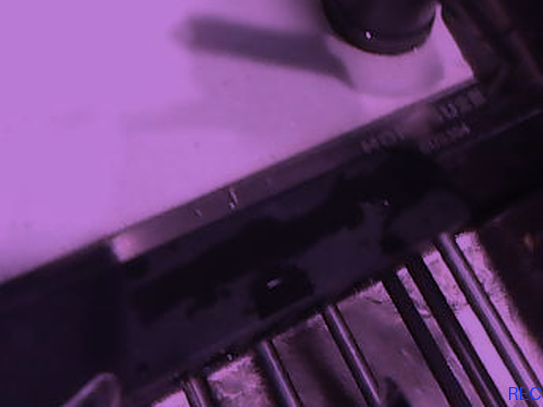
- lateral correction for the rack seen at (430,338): right
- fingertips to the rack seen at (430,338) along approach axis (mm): 160
